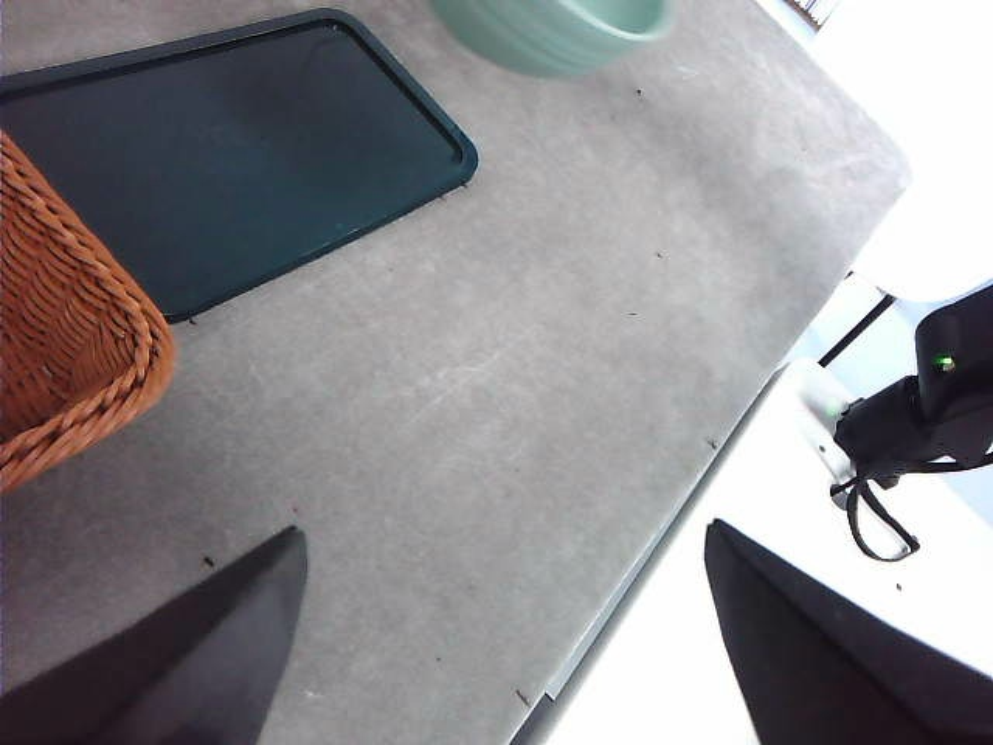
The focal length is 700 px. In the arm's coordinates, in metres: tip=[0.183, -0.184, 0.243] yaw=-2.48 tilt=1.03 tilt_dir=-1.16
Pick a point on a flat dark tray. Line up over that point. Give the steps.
Flat dark tray: at (233, 146)
Where the gripper would land: (307, 738)
Offset right in the image ≈ -0.097 m
Offset up in the image ≈ 0.304 m
Image right, in the arm's axes = (cos(yaw), sin(yaw)) = (cos(-2.48), sin(-2.48)) = (-0.789, -0.614)
Image up, in the arm's axes = (-sin(yaw), cos(yaw)) = (0.614, -0.789)
Move = offset right · image right + offset up · image up = -0.097 · (-0.789, -0.614) + 0.304 · (0.614, -0.789) = (0.263, -0.180) m
New position = tip + move = (0.183, -0.184) + (0.263, -0.180) = (0.446, -0.364) m
Length of the move = √(0.263² + (-0.180)²) = 0.319 m
Already lined up (within 0.02 m)? 0.319 ≥ 0.02, so no
